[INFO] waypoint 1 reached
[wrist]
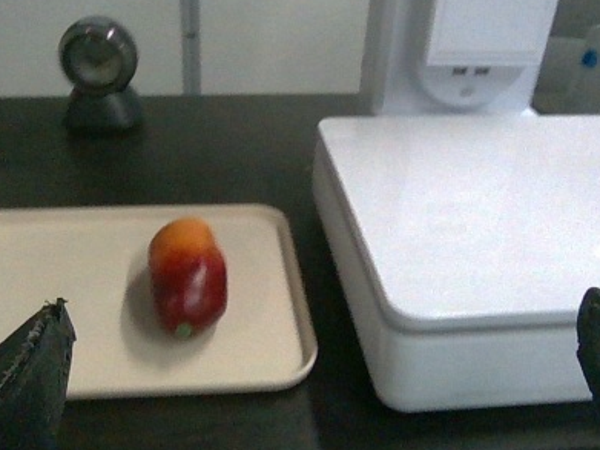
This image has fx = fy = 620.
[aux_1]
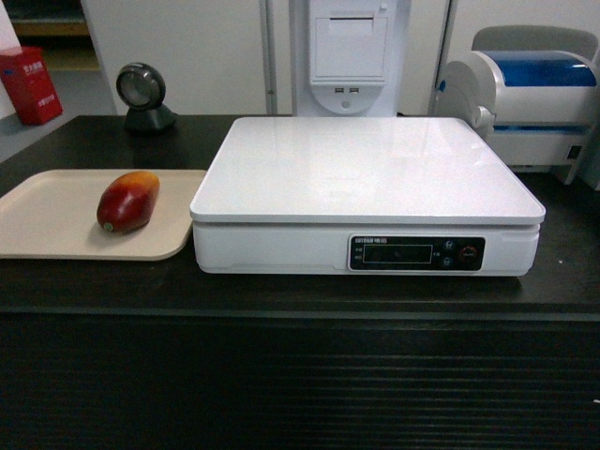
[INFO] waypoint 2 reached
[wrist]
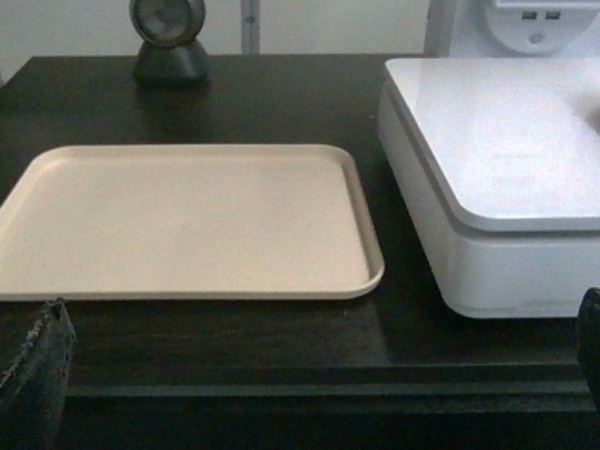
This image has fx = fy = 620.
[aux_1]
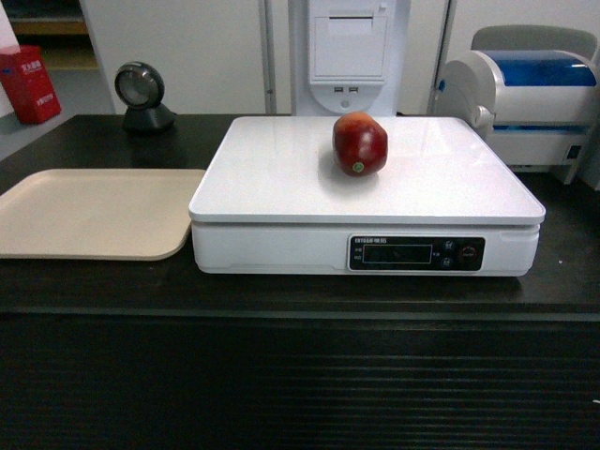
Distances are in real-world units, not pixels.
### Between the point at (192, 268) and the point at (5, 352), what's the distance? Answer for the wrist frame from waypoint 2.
0.375 m

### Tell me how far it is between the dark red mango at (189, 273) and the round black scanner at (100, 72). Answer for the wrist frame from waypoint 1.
0.384 m

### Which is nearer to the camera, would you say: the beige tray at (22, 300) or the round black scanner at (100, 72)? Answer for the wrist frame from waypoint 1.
the beige tray

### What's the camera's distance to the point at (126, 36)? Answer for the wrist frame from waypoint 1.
0.712 m

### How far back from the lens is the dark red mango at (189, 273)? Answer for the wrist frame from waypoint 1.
0.438 m

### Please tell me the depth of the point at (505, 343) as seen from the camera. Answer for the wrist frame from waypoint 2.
0.400 m

